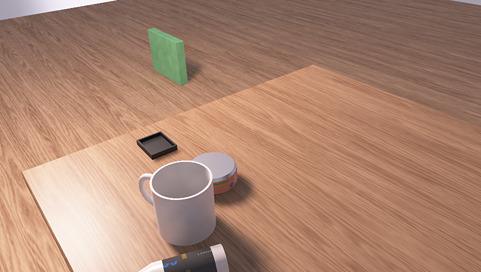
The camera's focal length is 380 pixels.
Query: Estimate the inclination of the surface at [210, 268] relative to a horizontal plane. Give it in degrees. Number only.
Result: 50
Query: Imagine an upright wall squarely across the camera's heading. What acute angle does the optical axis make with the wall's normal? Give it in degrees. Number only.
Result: 32
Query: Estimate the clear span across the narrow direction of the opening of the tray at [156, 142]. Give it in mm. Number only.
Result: 49
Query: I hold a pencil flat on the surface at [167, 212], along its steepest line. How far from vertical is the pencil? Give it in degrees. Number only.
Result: 0
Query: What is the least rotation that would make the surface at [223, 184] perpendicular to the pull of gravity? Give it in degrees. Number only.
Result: 90
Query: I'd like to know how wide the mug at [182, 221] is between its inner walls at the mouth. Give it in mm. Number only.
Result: 82
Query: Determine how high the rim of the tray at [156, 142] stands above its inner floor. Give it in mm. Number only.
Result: 8
